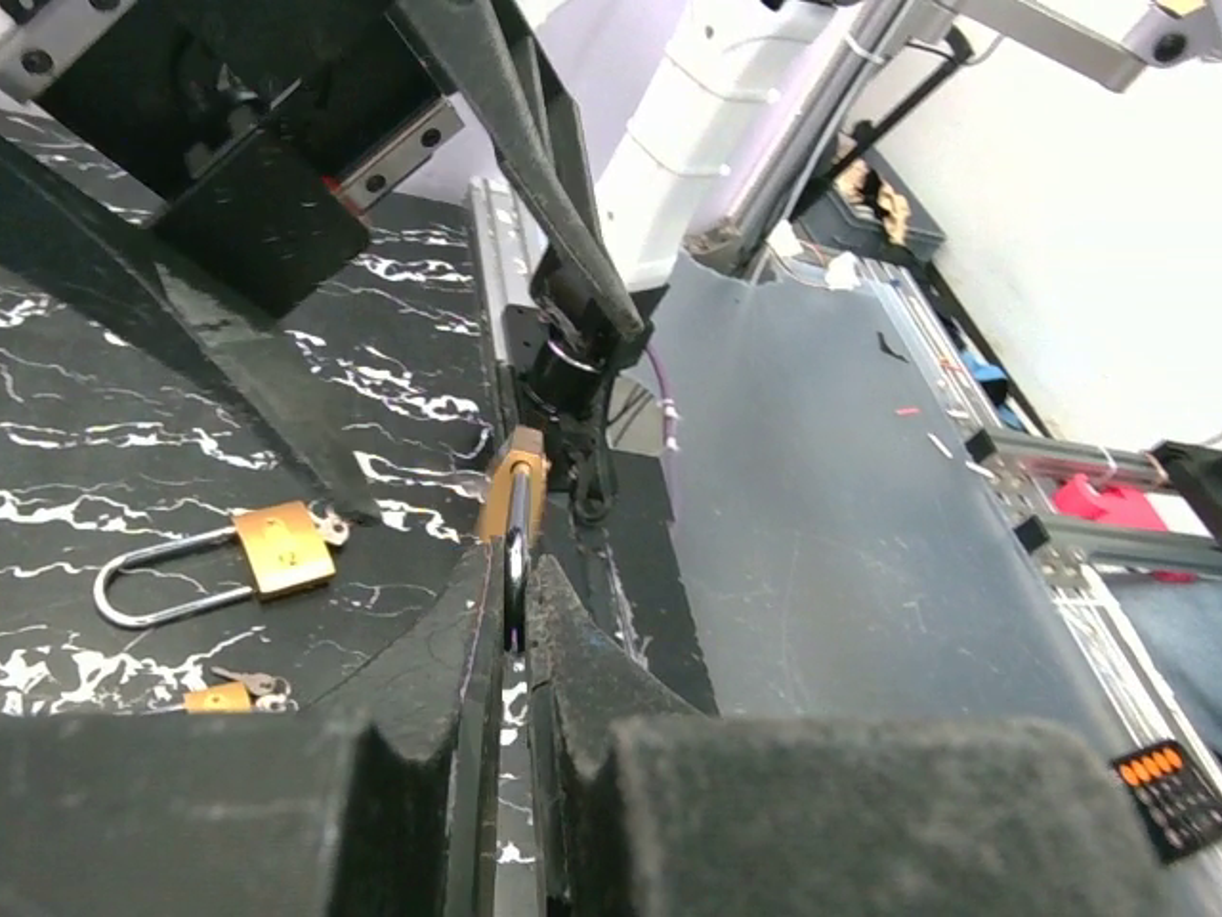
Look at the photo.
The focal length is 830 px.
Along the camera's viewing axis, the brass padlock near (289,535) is 49.3 centimetres out.
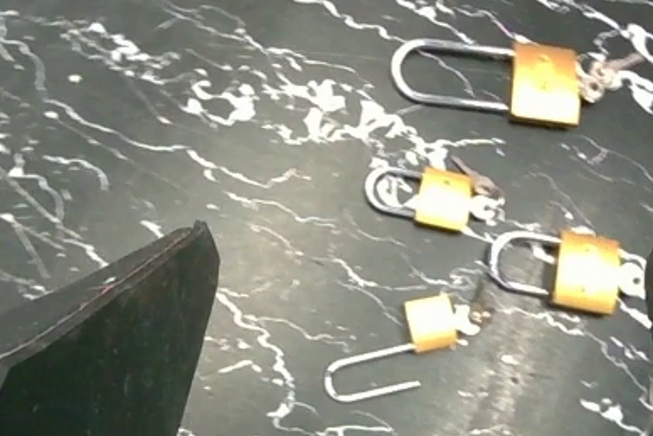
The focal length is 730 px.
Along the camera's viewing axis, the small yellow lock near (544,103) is 48.8 centimetres out.
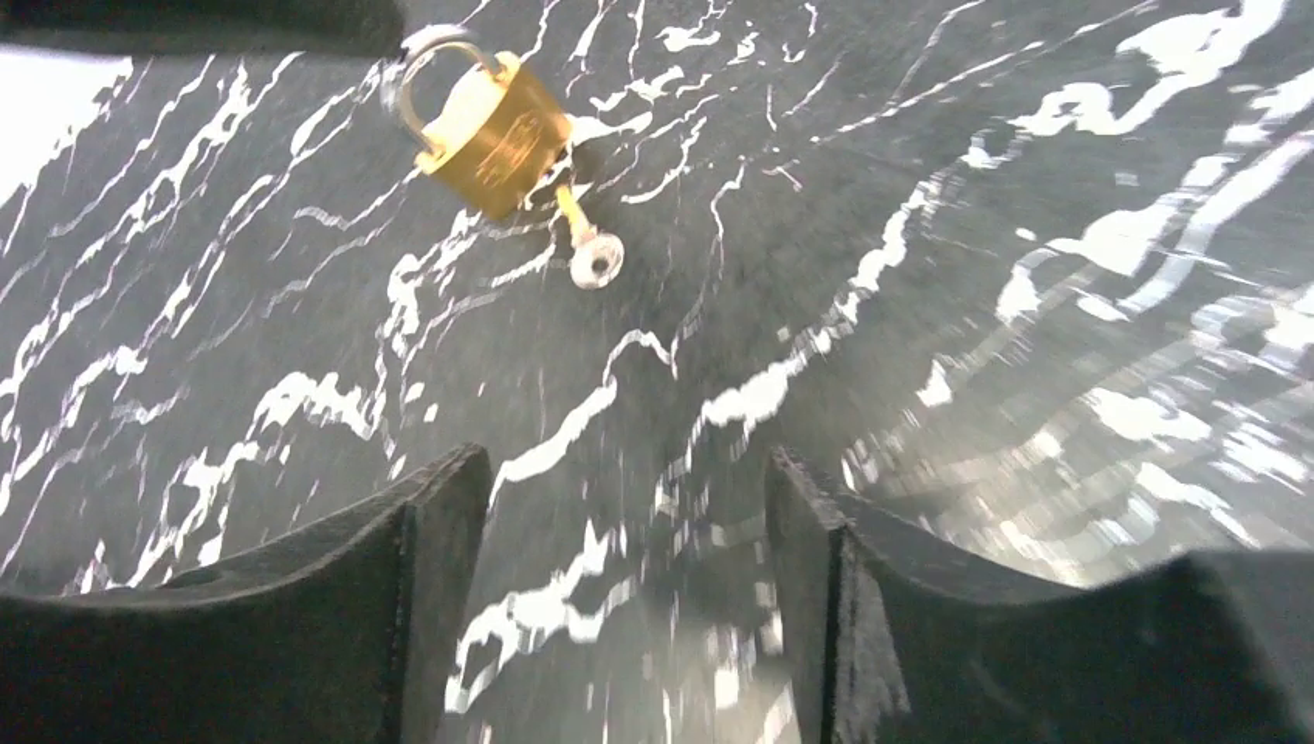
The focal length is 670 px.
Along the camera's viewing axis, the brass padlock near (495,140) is 22.6 centimetres out.
